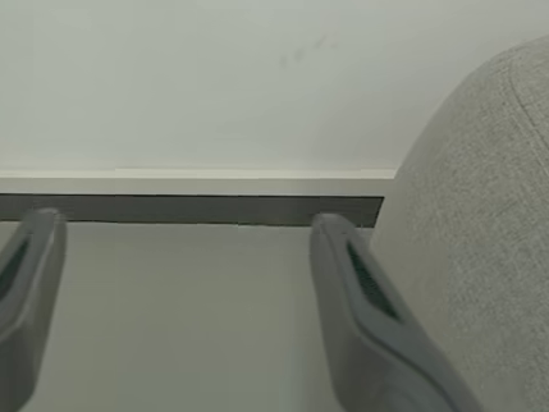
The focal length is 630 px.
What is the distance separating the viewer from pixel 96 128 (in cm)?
60.6

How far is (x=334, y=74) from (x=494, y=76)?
28.0 centimetres

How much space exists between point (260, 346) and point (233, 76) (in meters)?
0.245

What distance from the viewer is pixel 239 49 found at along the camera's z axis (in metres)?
0.554

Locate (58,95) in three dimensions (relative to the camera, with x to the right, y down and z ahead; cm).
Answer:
(-20.8, -10.7, 57.9)

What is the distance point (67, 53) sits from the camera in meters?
0.552

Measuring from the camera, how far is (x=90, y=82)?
1.878 ft

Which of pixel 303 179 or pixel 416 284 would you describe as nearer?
pixel 416 284

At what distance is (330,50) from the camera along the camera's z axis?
55.8 centimetres

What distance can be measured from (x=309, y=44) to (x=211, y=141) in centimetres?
13.7

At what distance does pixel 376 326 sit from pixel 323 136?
53.7 centimetres

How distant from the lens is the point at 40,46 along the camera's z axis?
54.6 centimetres

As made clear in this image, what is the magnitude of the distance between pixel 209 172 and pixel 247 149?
0.157ft

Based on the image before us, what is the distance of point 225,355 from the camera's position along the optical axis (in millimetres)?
557

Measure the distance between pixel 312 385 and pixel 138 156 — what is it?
278 millimetres

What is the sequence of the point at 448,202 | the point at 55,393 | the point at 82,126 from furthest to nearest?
the point at 82,126, the point at 55,393, the point at 448,202

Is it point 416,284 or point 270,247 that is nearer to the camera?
point 416,284

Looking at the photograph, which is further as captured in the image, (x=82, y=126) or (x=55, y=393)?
(x=82, y=126)

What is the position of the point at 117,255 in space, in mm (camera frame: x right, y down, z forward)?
(-167, 52, 648)

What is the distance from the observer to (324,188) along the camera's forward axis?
642 mm

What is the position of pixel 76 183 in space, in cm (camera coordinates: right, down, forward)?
(-20.8, -2.4, 63.7)

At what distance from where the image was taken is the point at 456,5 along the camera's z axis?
533 mm

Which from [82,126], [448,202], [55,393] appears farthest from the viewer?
[82,126]
